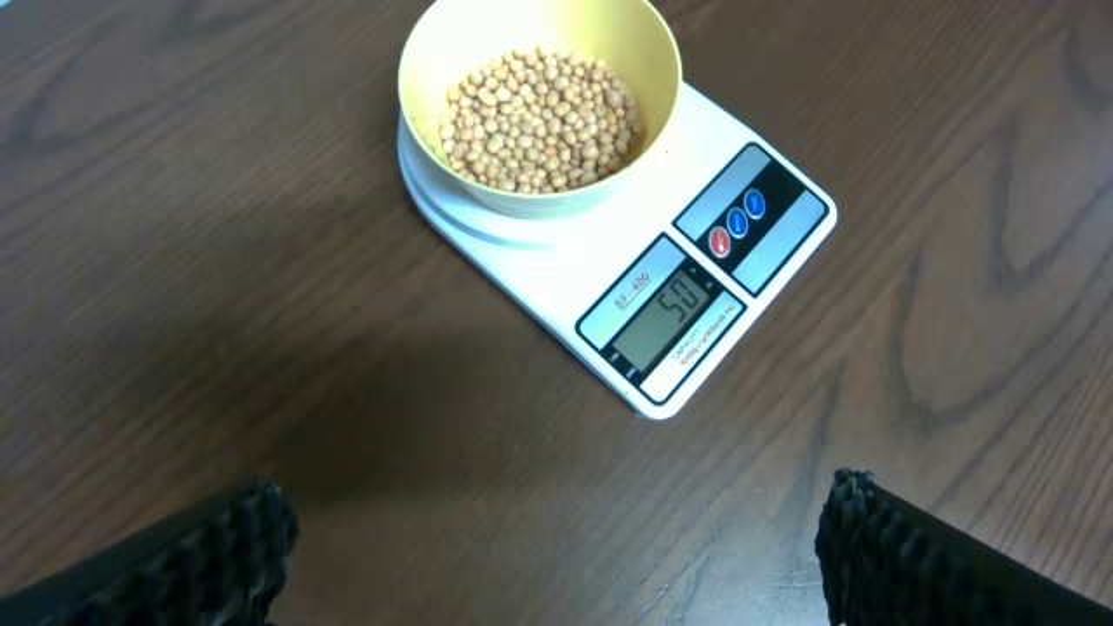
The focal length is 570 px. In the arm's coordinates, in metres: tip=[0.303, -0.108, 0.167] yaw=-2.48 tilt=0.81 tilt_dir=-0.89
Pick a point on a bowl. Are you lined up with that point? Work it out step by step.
Bowl: at (470, 32)
Spot straight below the gripper: (564, 520)
Offset right in the picture ≈ -0.045 m
Offset up in the picture ≈ 0.215 m
Picture right, in the arm's axes = (cos(yaw), sin(yaw)) = (cos(-2.48), sin(-2.48)) = (-0.789, -0.614)
Picture up, in the arm's axes = (-sin(yaw), cos(yaw)) = (0.614, -0.789)
Move = offset right × picture right + offset up × picture up = -0.045 × (-0.789, -0.614) + 0.215 × (0.614, -0.789) = (0.168, -0.142) m
Target = tip + move = (0.303, -0.108) + (0.168, -0.142) = (0.471, -0.250) m
Distance to move = √(0.168² + (-0.142)²) = 0.220 m
Lined up (within 0.02 m)? 0.220 ≥ 0.02, so no
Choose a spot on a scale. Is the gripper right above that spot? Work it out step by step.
Scale: at (651, 275)
Spot straight below the gripper: (564, 520)
Offset right in the picture ≈ 0.041 m
Offset up in the picture ≈ 0.111 m
Picture right, in the arm's axes = (cos(yaw), sin(yaw)) = (cos(-2.48), sin(-2.48)) = (-0.789, -0.614)
Picture up, in the arm's axes = (-sin(yaw), cos(yaw)) = (0.614, -0.789)
Move = offset right × picture right + offset up × picture up = 0.041 × (-0.789, -0.614) + 0.111 × (0.614, -0.789) = (0.036, -0.113) m
Target = tip + move = (0.303, -0.108) + (0.036, -0.113) = (0.339, -0.221) m
Distance to move = √(0.036² + (-0.113)²) = 0.119 m
Lined up (within 0.02 m)? 0.119 ≥ 0.02, so no
